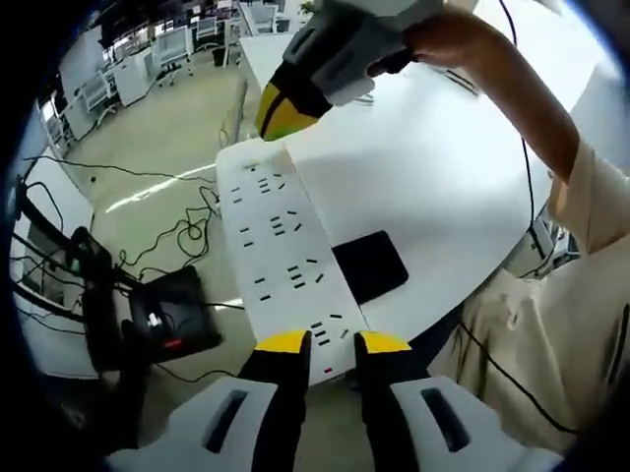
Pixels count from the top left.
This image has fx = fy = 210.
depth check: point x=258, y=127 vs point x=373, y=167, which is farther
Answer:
point x=373, y=167
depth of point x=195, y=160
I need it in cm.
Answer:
110.8 cm
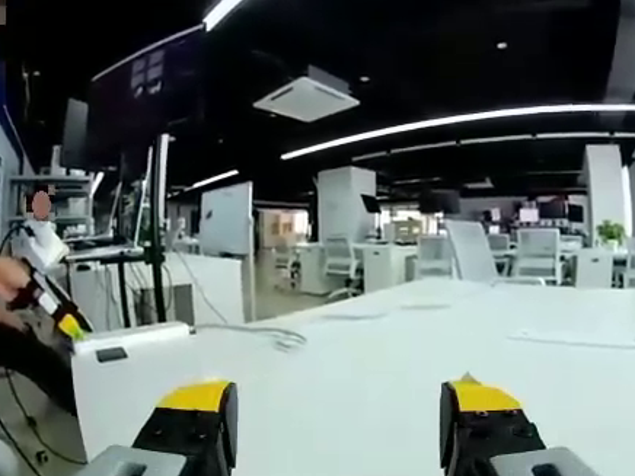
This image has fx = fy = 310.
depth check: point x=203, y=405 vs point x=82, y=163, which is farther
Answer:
point x=82, y=163
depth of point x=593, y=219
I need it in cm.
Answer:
356.8 cm
